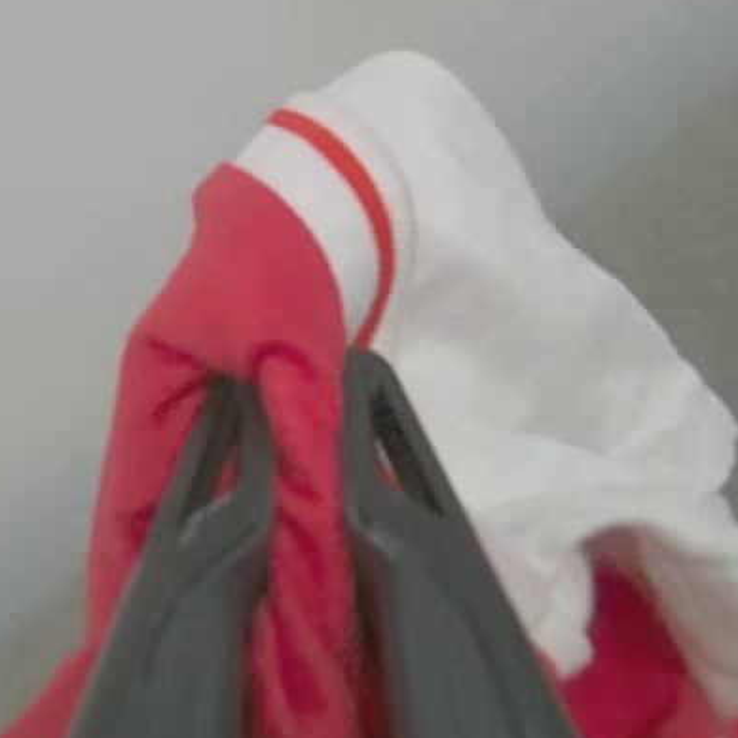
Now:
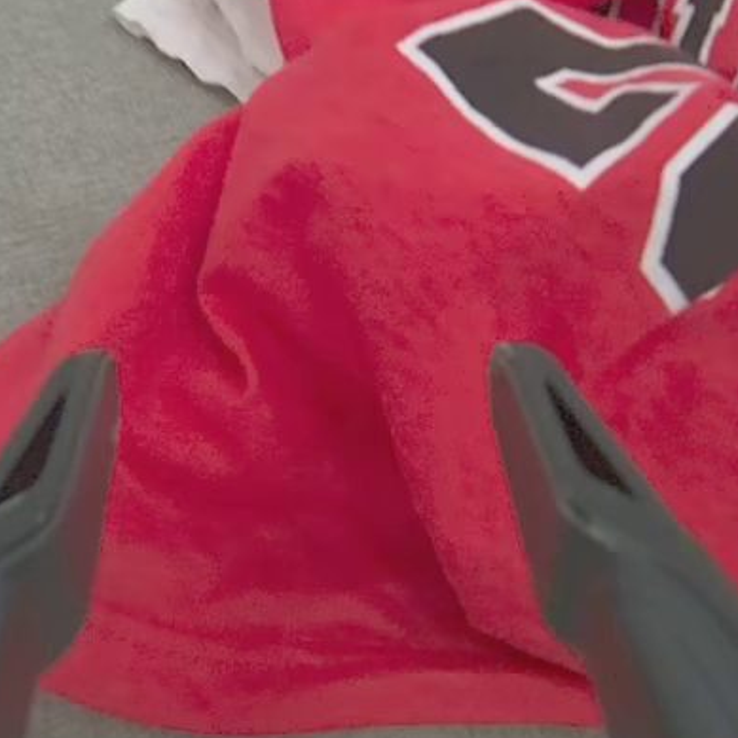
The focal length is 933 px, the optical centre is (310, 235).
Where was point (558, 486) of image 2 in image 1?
on the gripper
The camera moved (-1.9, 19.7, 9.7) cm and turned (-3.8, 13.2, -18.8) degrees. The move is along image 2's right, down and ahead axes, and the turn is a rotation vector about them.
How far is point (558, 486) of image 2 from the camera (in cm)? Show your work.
Match in image 1: it moves with the camera, so can't triangulate
Estimated depth: about 8.0 cm
